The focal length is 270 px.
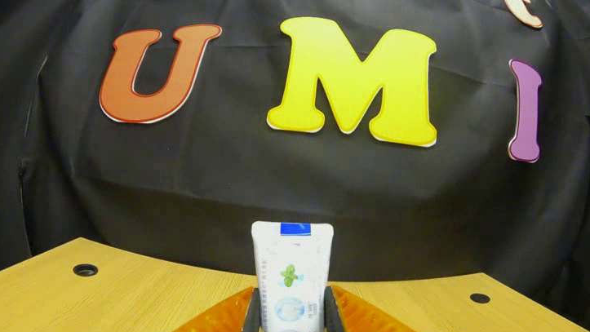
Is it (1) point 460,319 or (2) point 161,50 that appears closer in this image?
(1) point 460,319

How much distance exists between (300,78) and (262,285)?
17.96 inches

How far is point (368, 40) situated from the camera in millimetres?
496

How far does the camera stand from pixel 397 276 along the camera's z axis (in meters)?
0.485

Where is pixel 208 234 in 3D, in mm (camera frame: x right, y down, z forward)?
(-167, 148, 467)

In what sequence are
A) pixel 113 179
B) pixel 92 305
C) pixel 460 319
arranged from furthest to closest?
1. pixel 113 179
2. pixel 460 319
3. pixel 92 305

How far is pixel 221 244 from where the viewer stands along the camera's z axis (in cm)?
46.8

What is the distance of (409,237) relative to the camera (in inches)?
19.40

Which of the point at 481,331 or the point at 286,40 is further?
the point at 286,40

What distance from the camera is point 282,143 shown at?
48.7 centimetres

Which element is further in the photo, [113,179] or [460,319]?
[113,179]

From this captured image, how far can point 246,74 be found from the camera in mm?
495

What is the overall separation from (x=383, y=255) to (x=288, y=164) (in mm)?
287

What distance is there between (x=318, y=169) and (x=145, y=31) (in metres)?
0.567

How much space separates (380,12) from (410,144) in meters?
0.370

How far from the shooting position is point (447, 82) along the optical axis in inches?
19.99

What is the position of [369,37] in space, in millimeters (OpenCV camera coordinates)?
(162, -326, 496)

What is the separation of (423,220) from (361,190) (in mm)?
165

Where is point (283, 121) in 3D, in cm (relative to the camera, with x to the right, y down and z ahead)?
(-2.2, -9.5, 48.8)

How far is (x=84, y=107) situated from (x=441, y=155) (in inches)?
32.40

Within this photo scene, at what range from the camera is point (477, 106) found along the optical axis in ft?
1.656

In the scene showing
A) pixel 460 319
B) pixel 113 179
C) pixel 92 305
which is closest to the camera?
pixel 92 305

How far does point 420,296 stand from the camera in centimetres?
39.1
